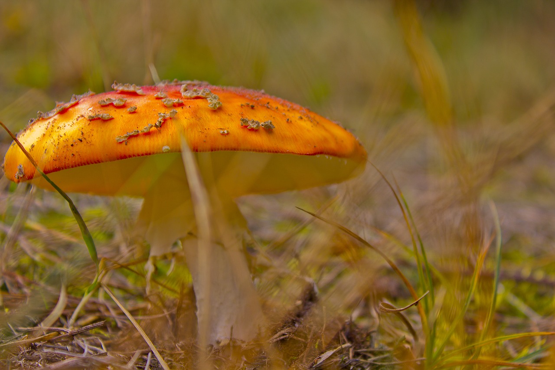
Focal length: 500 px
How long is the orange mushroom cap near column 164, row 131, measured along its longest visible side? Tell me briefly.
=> close to 10.3cm
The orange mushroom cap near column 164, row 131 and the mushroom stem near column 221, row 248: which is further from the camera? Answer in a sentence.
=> That would be the mushroom stem.
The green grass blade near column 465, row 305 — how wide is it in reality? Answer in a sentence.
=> I'd put it at 0.2cm.
